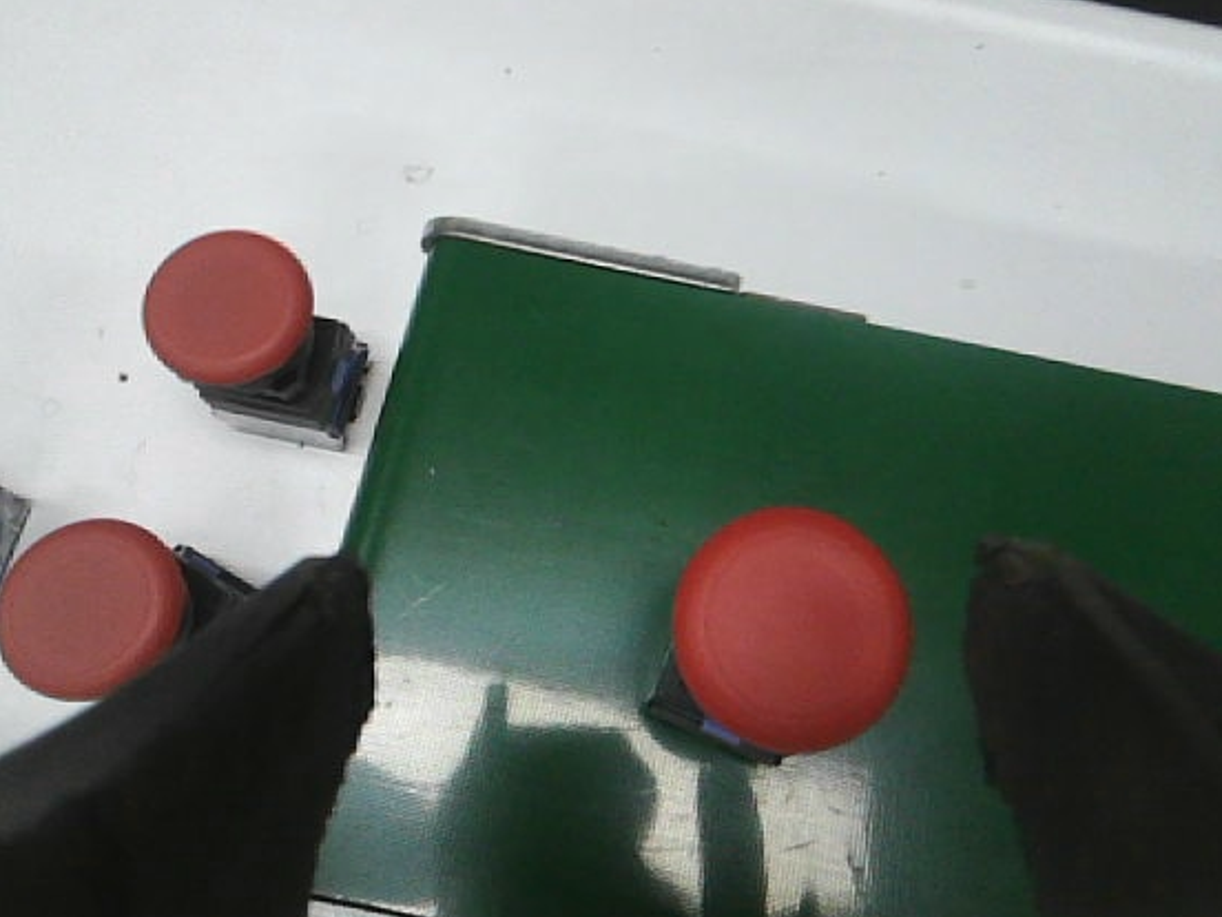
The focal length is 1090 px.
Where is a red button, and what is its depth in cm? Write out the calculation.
Location: (793, 630)
Endpoints: (792, 508), (792, 751)
Apparent size = 751 - 508 = 243 px
Physical size ~ 3.8 cm
Depth = focal length * physical size / apparent size = 1090 * 3.8 / 243 = 17.0 cm
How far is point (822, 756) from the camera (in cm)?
23.7
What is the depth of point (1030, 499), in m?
0.26
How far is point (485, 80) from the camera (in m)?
0.36
